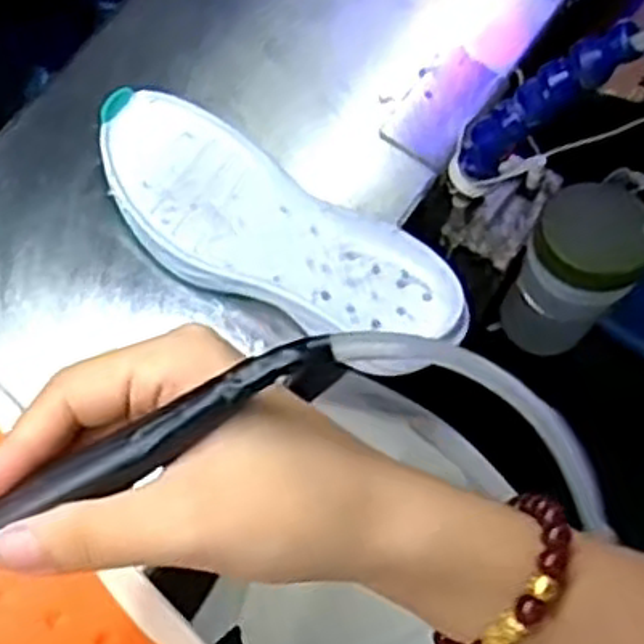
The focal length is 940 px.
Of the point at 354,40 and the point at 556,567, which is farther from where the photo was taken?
the point at 354,40

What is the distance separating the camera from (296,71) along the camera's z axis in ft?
1.916

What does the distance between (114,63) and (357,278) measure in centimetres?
20.2

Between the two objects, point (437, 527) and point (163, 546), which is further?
point (437, 527)

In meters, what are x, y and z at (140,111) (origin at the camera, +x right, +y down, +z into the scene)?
(-0.102, -0.117, 0.522)

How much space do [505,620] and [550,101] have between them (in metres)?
0.315

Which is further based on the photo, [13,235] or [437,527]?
[13,235]

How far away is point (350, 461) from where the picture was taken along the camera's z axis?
0.801 ft

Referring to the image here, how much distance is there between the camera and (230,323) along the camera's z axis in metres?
0.515

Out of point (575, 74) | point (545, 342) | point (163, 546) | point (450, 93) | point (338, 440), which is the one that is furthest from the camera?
point (545, 342)

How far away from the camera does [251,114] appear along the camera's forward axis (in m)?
0.563

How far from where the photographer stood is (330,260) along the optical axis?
51.6 cm

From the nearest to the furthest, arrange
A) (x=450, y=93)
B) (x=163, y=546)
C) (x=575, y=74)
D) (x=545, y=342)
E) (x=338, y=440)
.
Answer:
(x=163, y=546) < (x=338, y=440) < (x=575, y=74) < (x=450, y=93) < (x=545, y=342)

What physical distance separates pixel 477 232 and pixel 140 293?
8.95 inches

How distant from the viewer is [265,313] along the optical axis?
51.7 cm

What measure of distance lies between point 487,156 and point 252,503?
362 millimetres

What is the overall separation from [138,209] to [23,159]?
2.98 inches

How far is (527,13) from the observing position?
2.021 feet

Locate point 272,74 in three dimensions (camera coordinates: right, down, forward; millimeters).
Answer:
(-32, -150, 581)

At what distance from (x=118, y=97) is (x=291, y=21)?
0.447 feet

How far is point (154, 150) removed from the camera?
1.716 ft

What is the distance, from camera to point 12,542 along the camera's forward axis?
9.03 inches

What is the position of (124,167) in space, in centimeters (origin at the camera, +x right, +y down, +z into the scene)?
(-11.0, -8.5, 51.6)
